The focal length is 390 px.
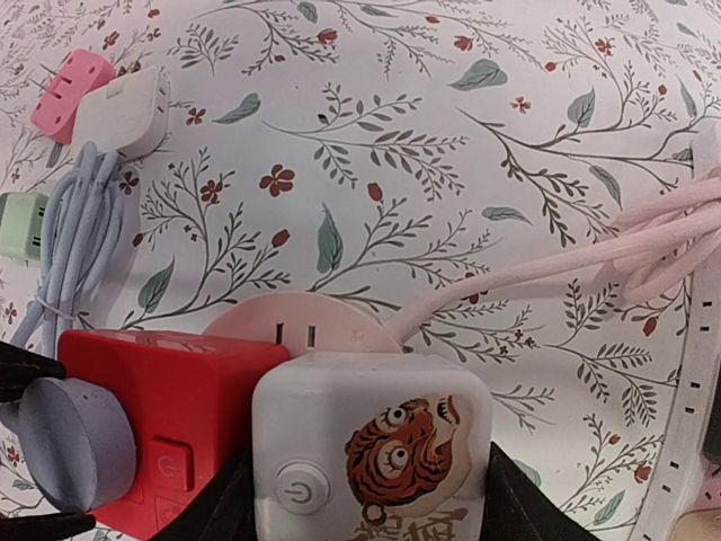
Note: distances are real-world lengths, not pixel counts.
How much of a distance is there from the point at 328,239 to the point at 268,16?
15.2 centimetres

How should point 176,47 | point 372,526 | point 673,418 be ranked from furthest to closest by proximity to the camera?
point 176,47 → point 673,418 → point 372,526

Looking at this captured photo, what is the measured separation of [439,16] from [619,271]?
0.571 feet

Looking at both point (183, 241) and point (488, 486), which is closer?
point (488, 486)

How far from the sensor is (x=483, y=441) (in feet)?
0.258

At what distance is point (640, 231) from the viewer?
0.512 feet

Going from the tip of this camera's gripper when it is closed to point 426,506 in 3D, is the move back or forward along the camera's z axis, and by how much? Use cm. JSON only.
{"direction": "back", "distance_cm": 1.7}

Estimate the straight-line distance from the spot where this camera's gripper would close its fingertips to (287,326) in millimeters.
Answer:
66

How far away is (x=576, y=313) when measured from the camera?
163mm

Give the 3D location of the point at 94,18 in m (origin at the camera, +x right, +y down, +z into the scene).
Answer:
(-0.224, -0.208, 0.218)

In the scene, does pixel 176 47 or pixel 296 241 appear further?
pixel 176 47

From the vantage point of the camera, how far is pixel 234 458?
0.084 meters

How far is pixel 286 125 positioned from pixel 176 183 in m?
0.067

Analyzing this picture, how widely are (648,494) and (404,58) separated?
27.5 cm

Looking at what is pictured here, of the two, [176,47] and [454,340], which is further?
[176,47]

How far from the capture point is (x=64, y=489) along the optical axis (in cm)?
6.2

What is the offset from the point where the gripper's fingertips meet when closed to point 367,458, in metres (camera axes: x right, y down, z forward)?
(0.000, -0.011, -0.015)

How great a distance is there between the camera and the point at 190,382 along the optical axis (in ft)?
0.269

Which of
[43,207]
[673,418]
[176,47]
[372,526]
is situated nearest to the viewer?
[372,526]

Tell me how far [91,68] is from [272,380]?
249 millimetres

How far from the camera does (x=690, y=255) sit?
14.6 centimetres

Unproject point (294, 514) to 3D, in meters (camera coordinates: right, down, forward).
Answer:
(-0.016, 0.057, 0.076)

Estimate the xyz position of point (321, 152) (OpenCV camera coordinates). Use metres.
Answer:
(-0.020, -0.057, 0.182)

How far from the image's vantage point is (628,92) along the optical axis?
177mm

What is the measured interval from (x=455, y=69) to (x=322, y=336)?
154 millimetres

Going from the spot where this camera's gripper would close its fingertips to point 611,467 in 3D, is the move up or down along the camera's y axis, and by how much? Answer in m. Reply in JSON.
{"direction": "down", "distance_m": 0.049}

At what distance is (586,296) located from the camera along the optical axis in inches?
6.43
